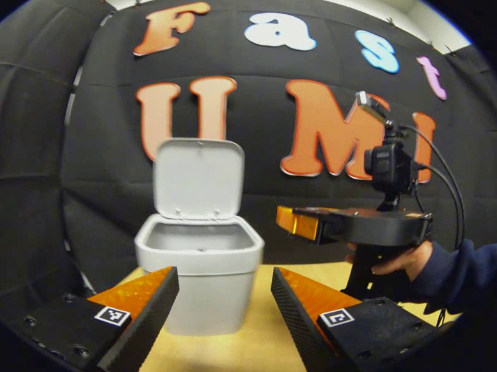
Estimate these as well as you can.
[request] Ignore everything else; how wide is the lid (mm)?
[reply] 219
